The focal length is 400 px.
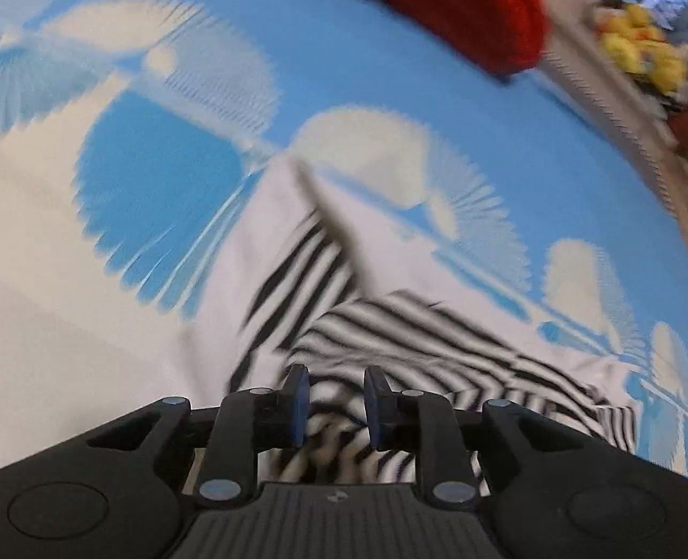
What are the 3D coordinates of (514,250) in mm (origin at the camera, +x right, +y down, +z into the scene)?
(174, -29, 381)

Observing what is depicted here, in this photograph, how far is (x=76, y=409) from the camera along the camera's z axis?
0.158 metres

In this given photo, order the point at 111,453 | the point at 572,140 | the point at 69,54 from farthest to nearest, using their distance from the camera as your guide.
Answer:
1. the point at 572,140
2. the point at 69,54
3. the point at 111,453

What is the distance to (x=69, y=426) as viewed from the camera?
15.3 centimetres

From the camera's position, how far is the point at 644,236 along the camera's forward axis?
65.4cm

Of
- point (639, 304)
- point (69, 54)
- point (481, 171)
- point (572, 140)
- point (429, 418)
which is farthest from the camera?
point (572, 140)

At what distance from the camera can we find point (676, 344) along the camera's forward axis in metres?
0.540

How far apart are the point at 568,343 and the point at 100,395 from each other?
0.405 m

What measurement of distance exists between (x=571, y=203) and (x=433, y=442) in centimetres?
55.4

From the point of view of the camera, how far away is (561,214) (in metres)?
0.474

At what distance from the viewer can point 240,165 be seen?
0.886ft

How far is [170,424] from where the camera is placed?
0.265 ft

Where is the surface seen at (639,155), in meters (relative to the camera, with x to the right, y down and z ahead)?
(0.962, -0.401, 0.985)

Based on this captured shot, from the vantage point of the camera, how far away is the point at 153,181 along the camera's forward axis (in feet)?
0.763

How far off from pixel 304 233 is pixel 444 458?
20.8cm

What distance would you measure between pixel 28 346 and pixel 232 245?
13.5 centimetres

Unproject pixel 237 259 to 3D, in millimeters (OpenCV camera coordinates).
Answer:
(-63, -12, 230)

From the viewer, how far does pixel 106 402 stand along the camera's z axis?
0.551 ft

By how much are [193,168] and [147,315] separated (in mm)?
109

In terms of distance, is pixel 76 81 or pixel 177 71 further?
pixel 177 71

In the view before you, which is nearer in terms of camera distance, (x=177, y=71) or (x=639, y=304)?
(x=177, y=71)

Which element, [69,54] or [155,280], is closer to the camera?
[155,280]

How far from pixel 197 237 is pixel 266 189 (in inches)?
2.42
